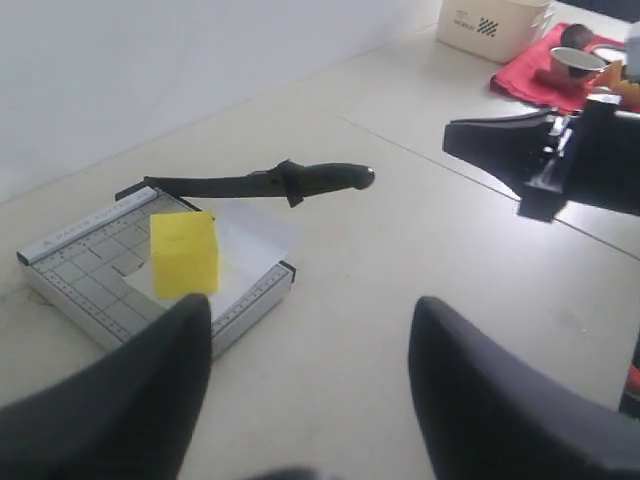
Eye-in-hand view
**Say the depth of the handle at x=335, y=178.
A: 43.6 cm
B: 66.0 cm**
A

**Say the depth of the red cloth at x=546, y=90.
A: 110.8 cm
B: 218.8 cm
C: 56.1 cm
D: 28.4 cm**
A

**Say the depth of the cube at x=184, y=254.
A: 90.3 cm
B: 22.9 cm
C: 45.5 cm**
C

**Say the depth of the white box at x=494, y=25.
A: 188.8 cm
B: 76.5 cm
C: 296.7 cm
D: 120.2 cm**
D

**Say the depth of the small bowl at x=575, y=64.
A: 397.9 cm
B: 213.6 cm
C: 114.6 cm**
C

**Say the depth of the point at x=251, y=346.
A: 49.7 cm
B: 69.9 cm**
A

**Looking at this photo, what's the depth of the point at x=58, y=119?
A: 123.5 cm
B: 247.7 cm
C: 61.6 cm**
C

**How much distance separates the camera from the point at x=466, y=67?
A: 115.9 cm
B: 59.9 cm**
A

